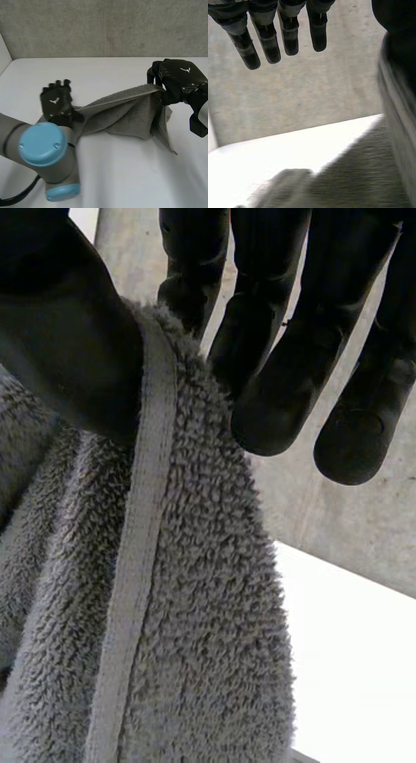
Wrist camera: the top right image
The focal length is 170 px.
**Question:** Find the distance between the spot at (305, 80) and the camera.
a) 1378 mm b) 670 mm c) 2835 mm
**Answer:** b)

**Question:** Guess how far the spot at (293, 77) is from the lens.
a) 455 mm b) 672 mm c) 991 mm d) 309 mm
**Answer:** b)

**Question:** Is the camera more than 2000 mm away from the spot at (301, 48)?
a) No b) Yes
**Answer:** a)

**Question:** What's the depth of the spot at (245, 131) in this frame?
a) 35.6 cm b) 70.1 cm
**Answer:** b)

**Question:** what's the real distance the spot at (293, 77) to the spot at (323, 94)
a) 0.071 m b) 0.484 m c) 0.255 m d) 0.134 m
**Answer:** d)

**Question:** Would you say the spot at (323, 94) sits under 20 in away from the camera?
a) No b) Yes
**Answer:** a)

